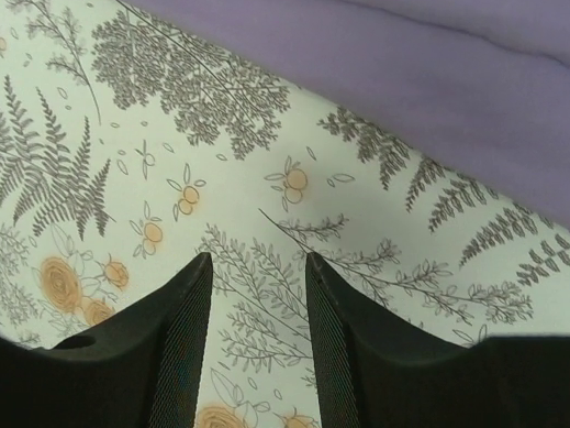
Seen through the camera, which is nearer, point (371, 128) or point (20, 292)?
point (371, 128)

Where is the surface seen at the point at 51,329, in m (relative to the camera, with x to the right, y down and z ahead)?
(-0.169, 0.083, 0.302)

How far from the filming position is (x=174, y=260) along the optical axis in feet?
0.79

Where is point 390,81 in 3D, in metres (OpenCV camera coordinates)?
(0.041, -0.052, 0.171)

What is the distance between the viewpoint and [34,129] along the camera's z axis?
0.860ft

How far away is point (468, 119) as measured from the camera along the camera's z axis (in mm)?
164

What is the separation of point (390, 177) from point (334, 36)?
0.204ft

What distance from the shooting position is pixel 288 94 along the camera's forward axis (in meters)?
0.19

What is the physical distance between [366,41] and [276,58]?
0.04 metres

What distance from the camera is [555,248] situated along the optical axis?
16.4cm

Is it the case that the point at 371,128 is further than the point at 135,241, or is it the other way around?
the point at 135,241

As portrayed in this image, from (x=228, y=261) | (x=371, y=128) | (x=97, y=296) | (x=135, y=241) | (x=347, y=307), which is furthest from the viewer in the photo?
(x=97, y=296)

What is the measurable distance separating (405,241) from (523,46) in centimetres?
8.4

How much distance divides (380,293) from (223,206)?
0.09m

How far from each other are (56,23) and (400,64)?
0.19 metres

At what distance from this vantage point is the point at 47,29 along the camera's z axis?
0.24 metres

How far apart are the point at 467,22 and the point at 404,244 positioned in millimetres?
88

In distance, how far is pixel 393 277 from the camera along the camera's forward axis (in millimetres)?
192

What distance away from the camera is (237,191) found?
0.21m

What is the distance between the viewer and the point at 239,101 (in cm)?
20.1

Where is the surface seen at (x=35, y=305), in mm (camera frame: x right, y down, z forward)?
(-181, 66, 303)

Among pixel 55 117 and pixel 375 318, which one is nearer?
pixel 375 318

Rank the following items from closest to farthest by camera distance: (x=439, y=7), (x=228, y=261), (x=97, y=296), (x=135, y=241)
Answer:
(x=439, y=7) → (x=228, y=261) → (x=135, y=241) → (x=97, y=296)
